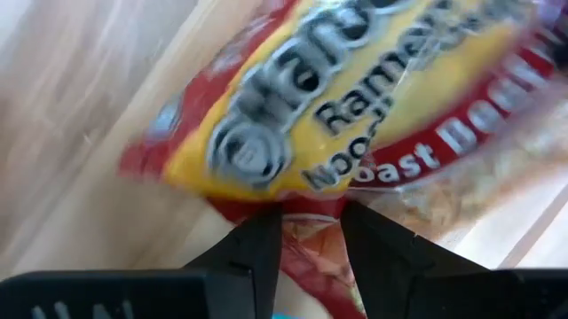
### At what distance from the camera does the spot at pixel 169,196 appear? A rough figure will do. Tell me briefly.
The depth is 11 cm.

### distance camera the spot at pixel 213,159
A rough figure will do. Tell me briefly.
Depth: 9 cm.

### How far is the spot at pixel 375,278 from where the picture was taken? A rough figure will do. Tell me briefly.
Approximately 8 cm.

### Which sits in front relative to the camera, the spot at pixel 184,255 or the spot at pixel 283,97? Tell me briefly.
The spot at pixel 283,97 is in front.

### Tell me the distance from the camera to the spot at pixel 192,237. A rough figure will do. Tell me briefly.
It's about 11 cm away.

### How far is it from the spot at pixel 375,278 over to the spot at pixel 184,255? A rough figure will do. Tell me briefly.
Around 7 cm, point to point.

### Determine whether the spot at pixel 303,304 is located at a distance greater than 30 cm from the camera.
No

